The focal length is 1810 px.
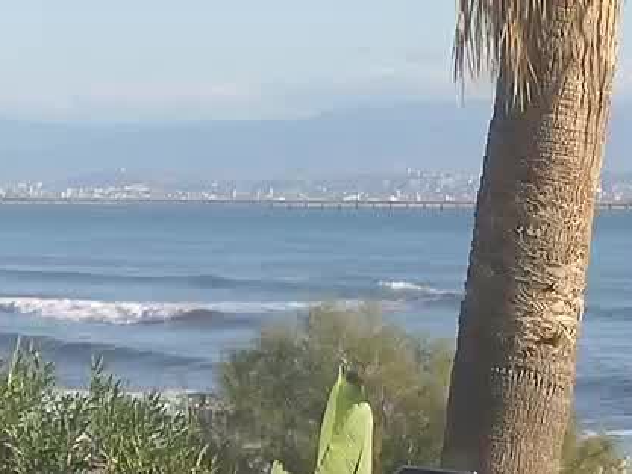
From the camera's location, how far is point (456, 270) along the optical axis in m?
69.5

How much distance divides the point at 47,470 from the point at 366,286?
181 ft

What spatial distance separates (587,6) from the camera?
4.43 meters

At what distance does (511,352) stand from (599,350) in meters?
39.7

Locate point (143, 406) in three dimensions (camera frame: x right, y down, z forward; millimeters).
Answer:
(-587, 578, 6135)

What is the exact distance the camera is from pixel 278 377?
1733 centimetres

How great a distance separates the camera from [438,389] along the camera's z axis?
17145mm

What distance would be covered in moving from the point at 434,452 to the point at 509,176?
12047 mm

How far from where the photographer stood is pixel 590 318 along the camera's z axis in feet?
168

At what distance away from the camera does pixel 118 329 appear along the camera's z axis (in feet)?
164

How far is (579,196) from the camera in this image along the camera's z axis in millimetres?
4528

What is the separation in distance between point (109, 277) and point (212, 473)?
61.2 metres

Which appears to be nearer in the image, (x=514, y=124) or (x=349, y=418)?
(x=514, y=124)

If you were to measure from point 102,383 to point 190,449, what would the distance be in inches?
16.3

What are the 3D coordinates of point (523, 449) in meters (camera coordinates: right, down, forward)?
(0.52, 0.53, 4.48)

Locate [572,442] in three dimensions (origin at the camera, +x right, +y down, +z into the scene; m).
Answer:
(2.42, 1.95, 16.97)

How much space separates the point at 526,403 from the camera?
4.47m

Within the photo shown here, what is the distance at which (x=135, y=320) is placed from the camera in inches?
2043

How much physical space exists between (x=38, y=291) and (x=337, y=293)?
10.3m

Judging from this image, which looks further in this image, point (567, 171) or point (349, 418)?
point (349, 418)
